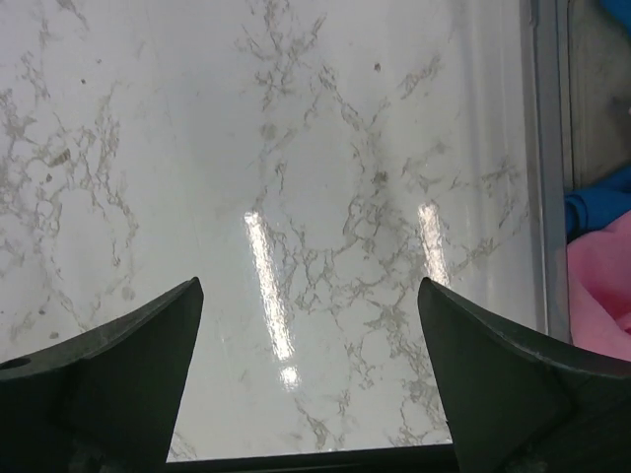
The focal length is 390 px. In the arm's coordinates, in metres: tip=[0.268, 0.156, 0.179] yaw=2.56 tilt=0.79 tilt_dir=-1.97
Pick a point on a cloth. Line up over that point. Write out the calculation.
Cloth: at (593, 207)
Where the gripper would land: (348, 244)
Gap right in the image ≈ 0.160 m
Gap up in the image ≈ 0.030 m
Image right, in the arm's axes = (cos(yaw), sin(yaw)) = (cos(2.56), sin(2.56)) = (-0.836, 0.549)
Image up, in the arm's axes = (-sin(yaw), cos(yaw)) = (-0.549, -0.836)
Move = gap right × image right + gap up × image up = 0.160 × (-0.836, 0.549) + 0.030 × (-0.549, -0.836) = (-0.150, 0.063) m
New position = tip + move = (0.268, 0.156) + (-0.150, 0.063) = (0.118, 0.219) m
Length of the move = √((-0.150)² + 0.063²) = 0.163 m
Lined up to begin with (within 0.02 m)? 0.163 ≥ 0.02, so no
